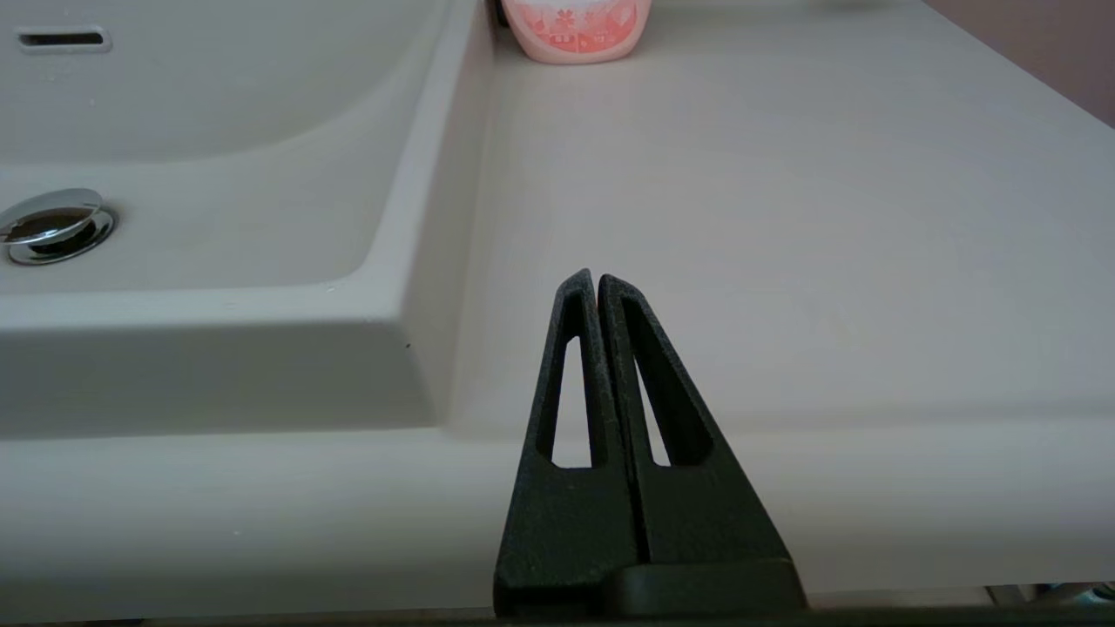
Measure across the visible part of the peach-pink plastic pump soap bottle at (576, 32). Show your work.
Real span ≈ 9.0 cm
Edge pixels: (512, 32), (642, 32)
Apparent span = 642 - 512 = 130 px
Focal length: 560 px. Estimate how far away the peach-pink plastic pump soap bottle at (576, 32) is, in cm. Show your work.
Distance = focal length · real span / apparent span = 560 · 9.0 / 130 = 38.8 cm
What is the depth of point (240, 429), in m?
0.20
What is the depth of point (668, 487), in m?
0.08
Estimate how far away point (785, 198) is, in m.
0.29
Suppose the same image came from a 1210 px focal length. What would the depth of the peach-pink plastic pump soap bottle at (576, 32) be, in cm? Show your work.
Distance = focal length · real span / apparent span = 1210 · 9.0 / 130 = 83.8 cm
